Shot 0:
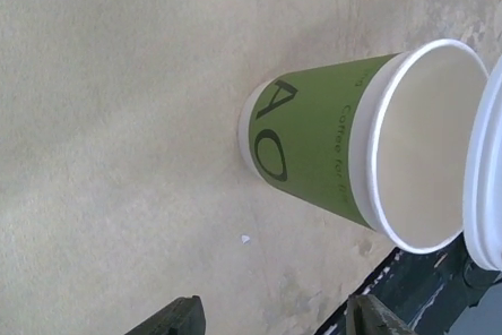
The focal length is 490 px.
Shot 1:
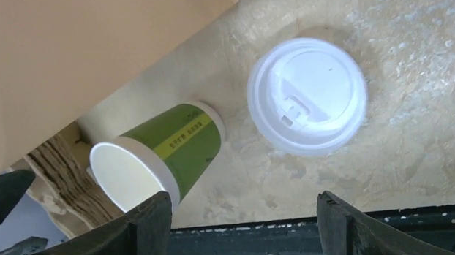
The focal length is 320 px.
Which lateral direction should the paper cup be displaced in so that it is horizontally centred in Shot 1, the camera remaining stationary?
right

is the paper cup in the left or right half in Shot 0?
right

